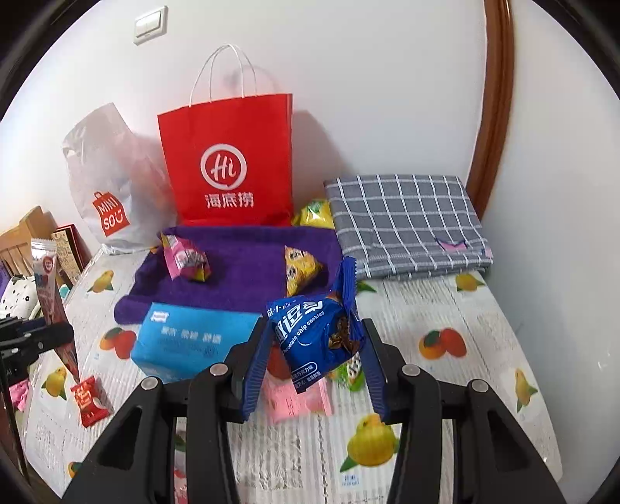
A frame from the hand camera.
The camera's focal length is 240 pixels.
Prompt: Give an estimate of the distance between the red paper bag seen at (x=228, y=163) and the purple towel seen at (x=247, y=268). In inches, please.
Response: 7.1 inches

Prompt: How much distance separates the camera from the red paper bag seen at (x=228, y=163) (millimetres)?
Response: 352 millimetres

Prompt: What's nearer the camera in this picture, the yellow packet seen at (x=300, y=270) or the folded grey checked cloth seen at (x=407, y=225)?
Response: the yellow packet

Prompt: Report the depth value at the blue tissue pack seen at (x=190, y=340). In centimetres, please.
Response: 22.2 centimetres

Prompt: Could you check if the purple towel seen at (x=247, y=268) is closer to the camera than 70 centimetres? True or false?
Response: true

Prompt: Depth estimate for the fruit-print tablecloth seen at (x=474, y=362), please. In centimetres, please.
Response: 26.3 centimetres

